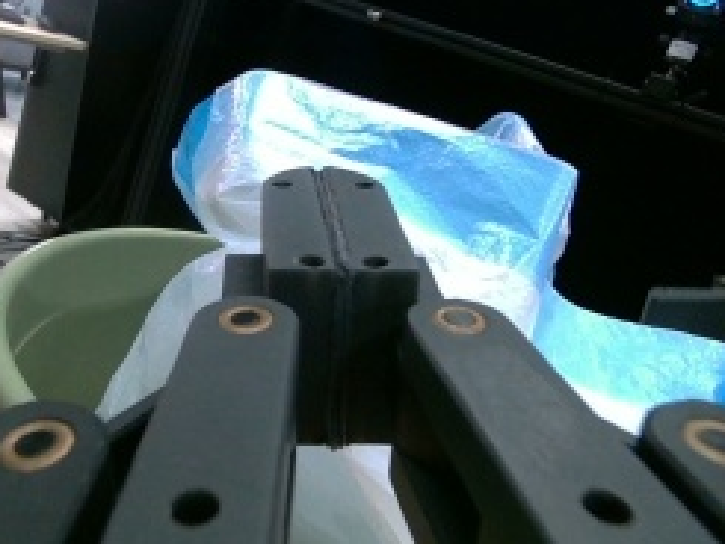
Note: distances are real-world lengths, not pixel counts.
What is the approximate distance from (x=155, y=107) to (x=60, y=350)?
1.52m

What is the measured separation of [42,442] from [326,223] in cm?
5.4

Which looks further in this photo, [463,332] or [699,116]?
[699,116]

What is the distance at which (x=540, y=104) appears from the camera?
50.21 inches

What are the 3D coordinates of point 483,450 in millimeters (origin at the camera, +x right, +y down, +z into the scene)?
(11, 17, 63)

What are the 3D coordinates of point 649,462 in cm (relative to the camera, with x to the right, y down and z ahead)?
(2.7, 1.8, 6.6)

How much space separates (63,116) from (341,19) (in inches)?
37.22

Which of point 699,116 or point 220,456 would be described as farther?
point 699,116

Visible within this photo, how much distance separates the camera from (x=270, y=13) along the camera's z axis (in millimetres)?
1590

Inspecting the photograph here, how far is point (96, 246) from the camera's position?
0.25m

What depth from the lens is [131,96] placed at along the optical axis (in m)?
1.73

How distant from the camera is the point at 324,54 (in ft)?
5.01

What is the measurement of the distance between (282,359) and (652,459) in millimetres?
37

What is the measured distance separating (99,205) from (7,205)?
2.271 feet

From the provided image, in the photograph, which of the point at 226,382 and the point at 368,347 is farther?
the point at 368,347

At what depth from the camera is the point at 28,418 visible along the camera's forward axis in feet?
0.20

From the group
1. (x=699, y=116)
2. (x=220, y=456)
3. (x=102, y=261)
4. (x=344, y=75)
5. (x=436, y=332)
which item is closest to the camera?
(x=220, y=456)

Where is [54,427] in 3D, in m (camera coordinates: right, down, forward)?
(-0.030, 0.015, 0.059)

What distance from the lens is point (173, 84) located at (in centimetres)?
157.9

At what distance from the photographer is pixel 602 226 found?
1262 mm

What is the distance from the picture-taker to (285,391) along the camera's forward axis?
6.4cm

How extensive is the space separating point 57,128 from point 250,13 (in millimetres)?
746

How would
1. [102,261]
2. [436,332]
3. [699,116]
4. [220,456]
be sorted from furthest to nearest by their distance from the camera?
[699,116] → [102,261] → [436,332] → [220,456]
